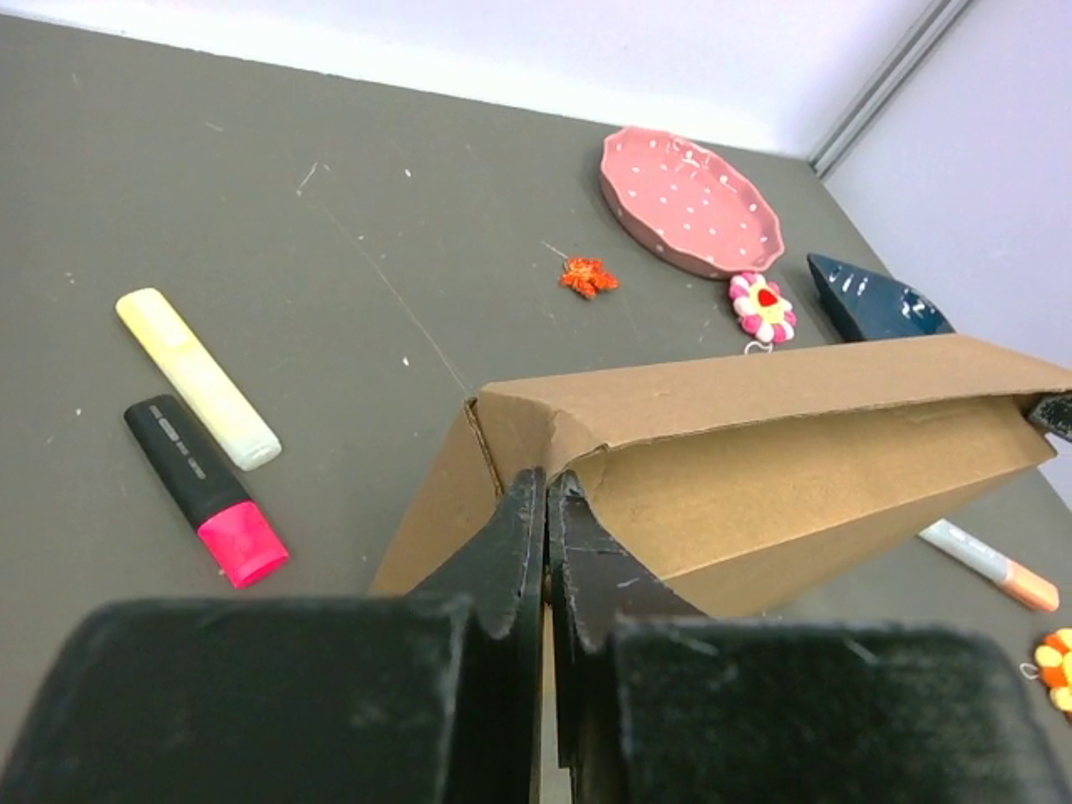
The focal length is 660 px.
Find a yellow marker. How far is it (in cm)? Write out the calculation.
Pixel: (225, 411)
Edges: (179, 392), (214, 364)
Size in the image = √((214 − 179)² + (392 − 364)²) = 45 px
True size ≈ 2.2 cm
Depth = focal length × true size ÷ size in the image = 660 × 2.2 ÷ 45 = 32.3 cm
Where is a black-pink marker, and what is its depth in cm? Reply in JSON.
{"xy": [240, 536], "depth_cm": 29.0}
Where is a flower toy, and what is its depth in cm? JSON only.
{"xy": [767, 319], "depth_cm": 55.6}
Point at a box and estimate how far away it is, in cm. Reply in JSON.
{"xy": [754, 476], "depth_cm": 20.3}
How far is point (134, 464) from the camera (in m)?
0.305
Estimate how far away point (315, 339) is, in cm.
38.5
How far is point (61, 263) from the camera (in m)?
0.350
